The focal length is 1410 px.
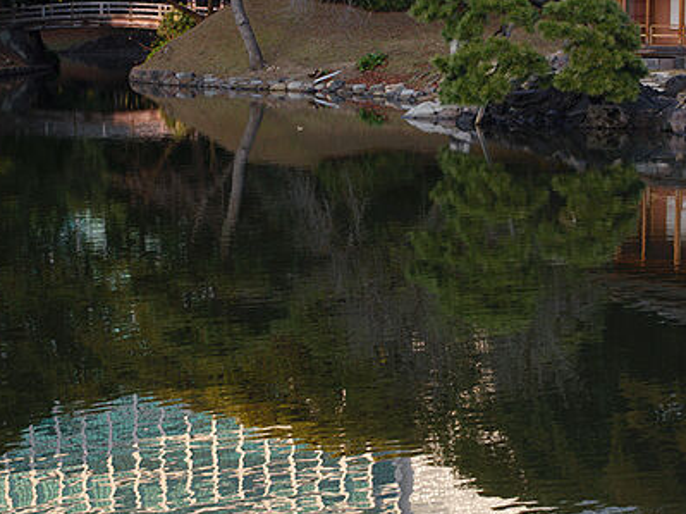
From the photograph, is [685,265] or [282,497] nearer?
[282,497]

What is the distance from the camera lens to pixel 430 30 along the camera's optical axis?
37.5m

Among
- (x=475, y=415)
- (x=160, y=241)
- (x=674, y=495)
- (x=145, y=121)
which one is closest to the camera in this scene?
(x=674, y=495)

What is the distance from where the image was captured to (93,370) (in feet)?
31.1

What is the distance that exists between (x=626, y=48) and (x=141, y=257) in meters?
14.8

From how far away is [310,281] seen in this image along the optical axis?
40.4 ft

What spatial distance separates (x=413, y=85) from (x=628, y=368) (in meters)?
25.1

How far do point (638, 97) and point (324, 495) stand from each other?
20.2 m

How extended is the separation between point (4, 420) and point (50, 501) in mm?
1402

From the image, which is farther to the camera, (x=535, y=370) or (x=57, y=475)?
(x=535, y=370)

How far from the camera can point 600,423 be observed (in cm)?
814

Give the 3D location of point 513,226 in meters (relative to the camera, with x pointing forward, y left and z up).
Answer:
(15.17, -1.84, 0.33)

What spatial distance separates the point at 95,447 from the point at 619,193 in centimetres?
1099

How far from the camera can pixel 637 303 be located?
11.3 m

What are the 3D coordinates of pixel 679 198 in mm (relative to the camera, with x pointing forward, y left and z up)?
(17119, -4135, 716)

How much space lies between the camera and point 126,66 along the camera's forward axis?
5726cm

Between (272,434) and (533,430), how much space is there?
150 cm

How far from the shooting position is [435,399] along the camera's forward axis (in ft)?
28.6

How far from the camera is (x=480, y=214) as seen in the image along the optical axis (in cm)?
1597

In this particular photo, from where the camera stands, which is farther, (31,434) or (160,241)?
(160,241)

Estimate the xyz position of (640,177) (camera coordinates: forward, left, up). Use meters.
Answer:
(19.23, -4.09, 1.09)

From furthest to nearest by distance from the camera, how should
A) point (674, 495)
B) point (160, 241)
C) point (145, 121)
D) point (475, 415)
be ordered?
point (145, 121) > point (160, 241) > point (475, 415) > point (674, 495)

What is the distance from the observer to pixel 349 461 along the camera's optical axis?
762 cm
